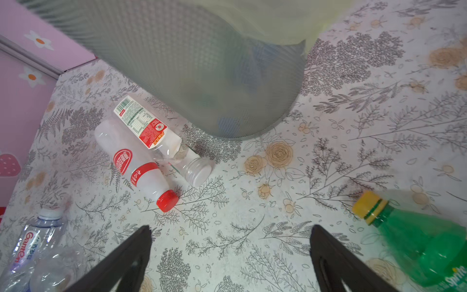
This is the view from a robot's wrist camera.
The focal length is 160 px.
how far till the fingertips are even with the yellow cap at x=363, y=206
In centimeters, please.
About 6.4 cm
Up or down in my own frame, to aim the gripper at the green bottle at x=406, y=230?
Down
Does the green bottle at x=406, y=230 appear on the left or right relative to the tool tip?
Right
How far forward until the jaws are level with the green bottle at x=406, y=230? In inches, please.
About 1.5 in
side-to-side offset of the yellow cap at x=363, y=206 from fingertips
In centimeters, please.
Right: 14.4 cm
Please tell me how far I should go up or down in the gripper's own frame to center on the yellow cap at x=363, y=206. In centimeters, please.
Down: 4.8 cm
